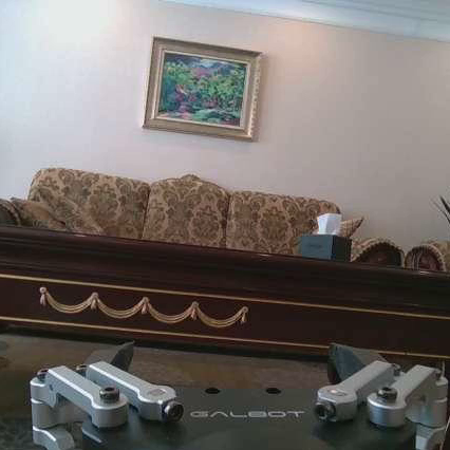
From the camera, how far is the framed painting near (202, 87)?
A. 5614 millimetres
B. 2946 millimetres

B

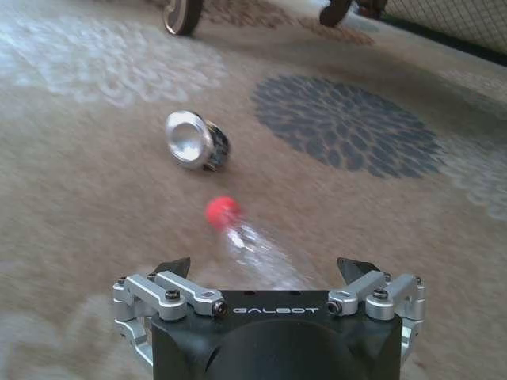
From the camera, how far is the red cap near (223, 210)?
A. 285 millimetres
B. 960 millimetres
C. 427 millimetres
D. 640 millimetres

A

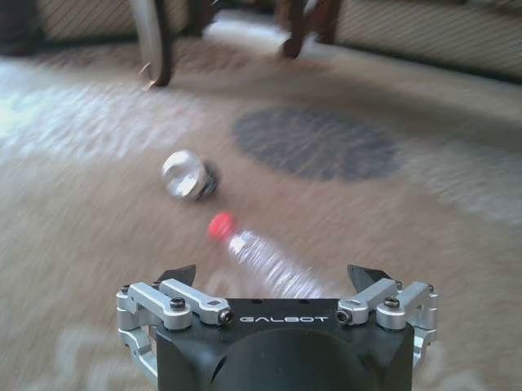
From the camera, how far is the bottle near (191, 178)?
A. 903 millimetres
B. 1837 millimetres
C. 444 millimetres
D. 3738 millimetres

C

